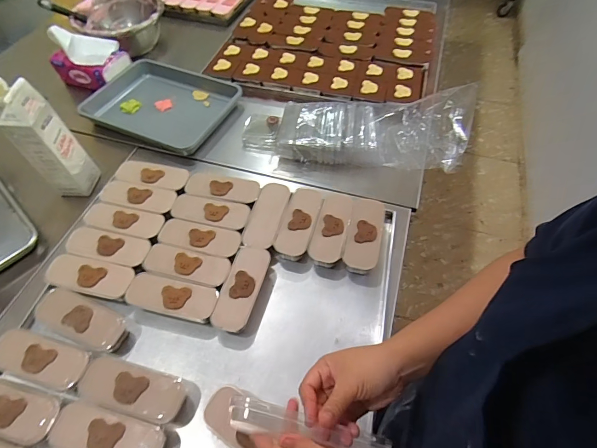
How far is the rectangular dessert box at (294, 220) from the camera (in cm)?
73.2
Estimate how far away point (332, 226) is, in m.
0.71
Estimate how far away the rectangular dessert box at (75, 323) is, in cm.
61.2
